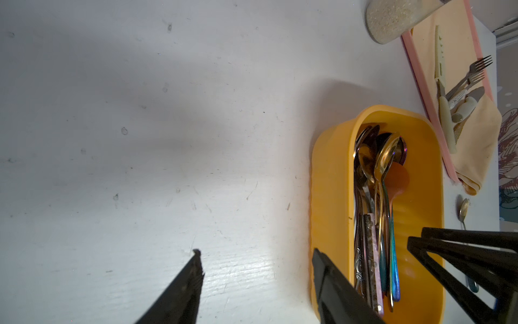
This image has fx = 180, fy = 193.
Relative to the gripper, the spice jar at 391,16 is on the right.
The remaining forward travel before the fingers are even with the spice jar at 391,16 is 23 centimeters.
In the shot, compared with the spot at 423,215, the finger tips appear lower.
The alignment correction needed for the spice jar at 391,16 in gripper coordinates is 18 centimeters right and 14 centimeters up.
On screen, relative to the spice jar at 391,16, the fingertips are lower.
